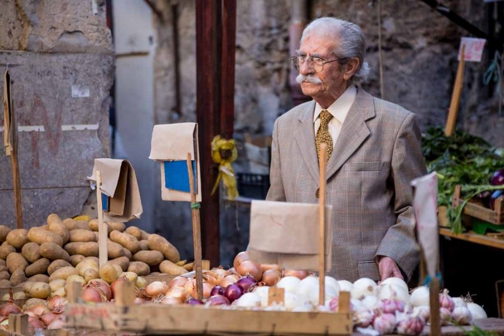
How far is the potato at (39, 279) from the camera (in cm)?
374.2
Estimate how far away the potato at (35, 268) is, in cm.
385.1
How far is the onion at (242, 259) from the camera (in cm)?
304.9
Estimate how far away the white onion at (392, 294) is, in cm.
233.2
